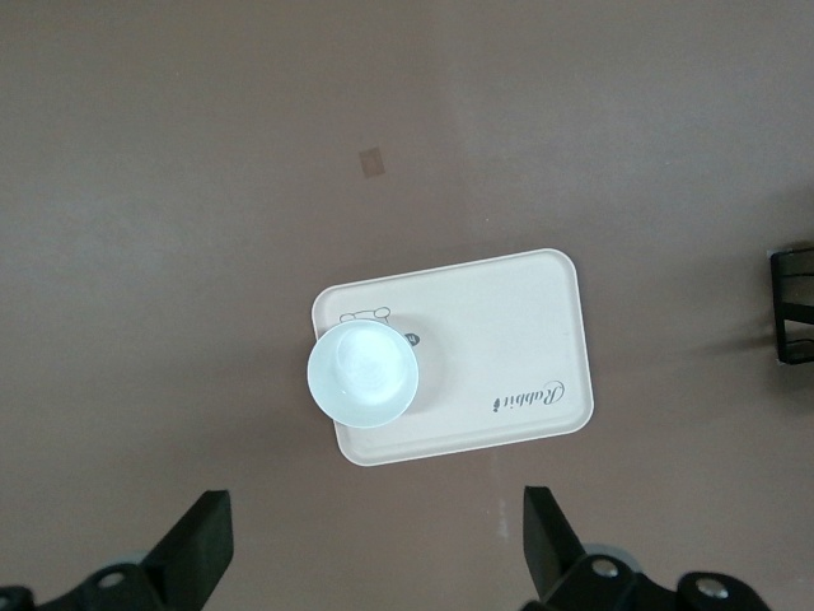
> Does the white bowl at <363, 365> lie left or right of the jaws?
Left
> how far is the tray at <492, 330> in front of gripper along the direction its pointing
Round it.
0.41 metres
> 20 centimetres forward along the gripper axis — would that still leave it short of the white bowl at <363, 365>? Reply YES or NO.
YES
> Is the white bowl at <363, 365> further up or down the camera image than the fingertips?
Up
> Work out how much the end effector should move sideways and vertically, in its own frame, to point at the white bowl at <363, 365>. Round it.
0.05 metres left and 0.04 metres down
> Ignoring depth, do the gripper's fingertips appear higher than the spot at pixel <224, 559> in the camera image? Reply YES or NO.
YES
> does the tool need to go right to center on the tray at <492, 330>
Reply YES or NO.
YES
